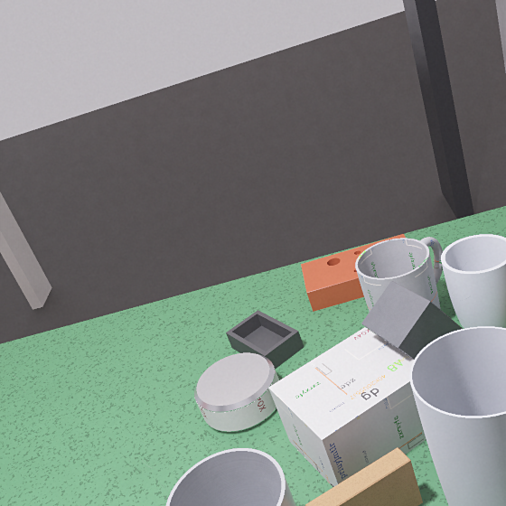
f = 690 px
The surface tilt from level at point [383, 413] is 90 degrees.
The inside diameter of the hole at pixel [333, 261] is 1.7 cm.
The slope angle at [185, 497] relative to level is 89 degrees.
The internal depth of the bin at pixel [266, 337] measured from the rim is 1.8 cm.
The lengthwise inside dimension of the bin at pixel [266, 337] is 6.6 cm.
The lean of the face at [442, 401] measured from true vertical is 1 degree.
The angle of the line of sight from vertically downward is 63 degrees.
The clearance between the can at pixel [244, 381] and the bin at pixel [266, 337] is 0.7 cm.
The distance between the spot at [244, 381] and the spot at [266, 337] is 11.2 cm.
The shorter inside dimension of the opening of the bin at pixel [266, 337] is 3.8 cm.
